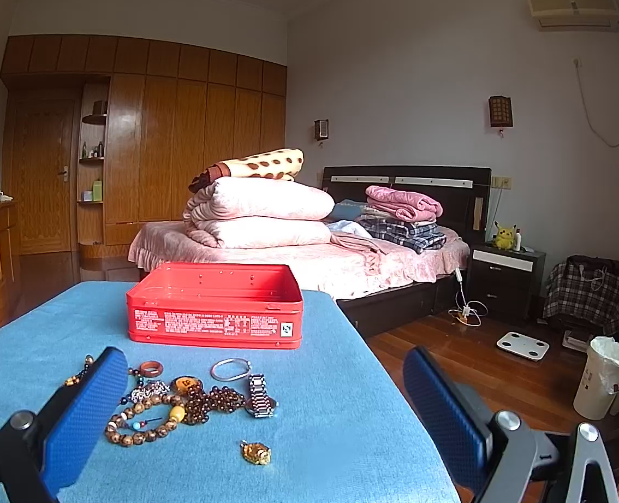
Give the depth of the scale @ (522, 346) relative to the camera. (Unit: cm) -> about 155.5 centimetres
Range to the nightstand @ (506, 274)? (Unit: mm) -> about 1938 millimetres
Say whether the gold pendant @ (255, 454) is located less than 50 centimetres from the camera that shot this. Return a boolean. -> true
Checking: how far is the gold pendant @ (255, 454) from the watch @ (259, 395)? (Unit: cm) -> about 8.5 centimetres
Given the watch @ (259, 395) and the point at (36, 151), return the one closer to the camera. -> the watch @ (259, 395)
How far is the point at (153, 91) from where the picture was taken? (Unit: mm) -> about 3183 millimetres
